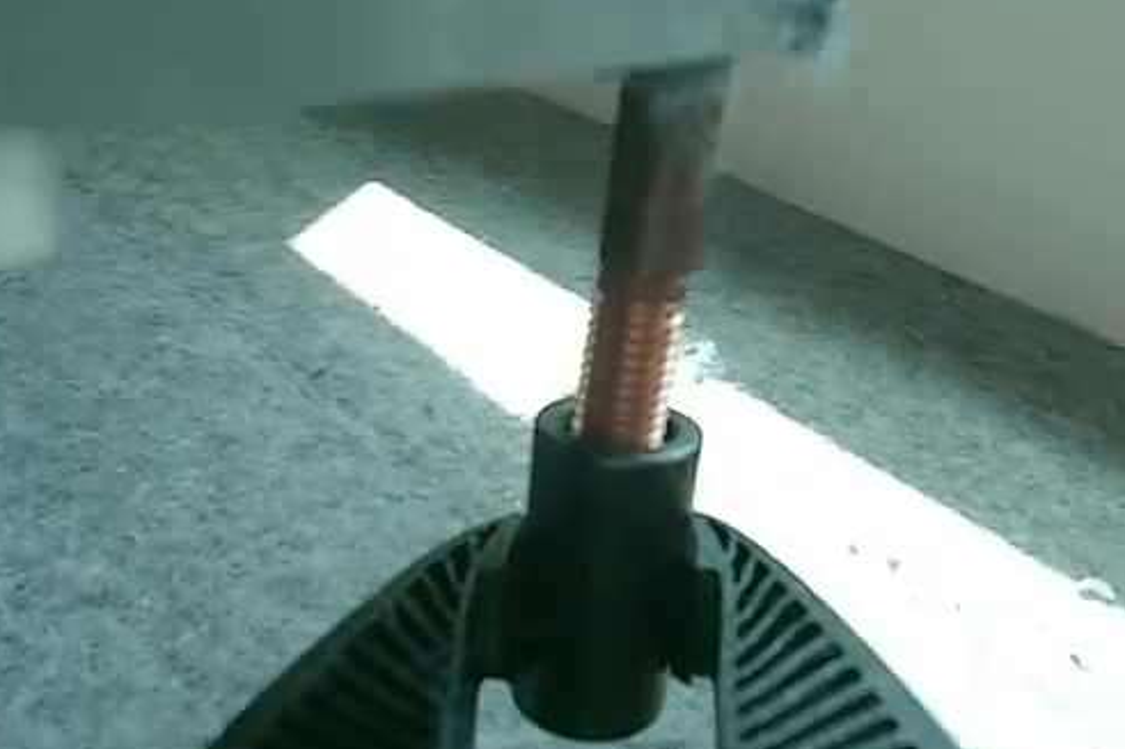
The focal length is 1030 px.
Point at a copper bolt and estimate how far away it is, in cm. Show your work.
Position in the image: (667, 120)
Endpoints: (601, 247), (700, 261)
Size in the image = √((700 - 601)² + (261 - 247)²) = 100 px
True size ≈ 1.0 cm
Distance = focal length · true size / size in the image = 1030 · 1.0 / 100 = 10.3 cm
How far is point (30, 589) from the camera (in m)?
0.282
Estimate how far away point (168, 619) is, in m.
0.278
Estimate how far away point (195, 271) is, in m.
0.441
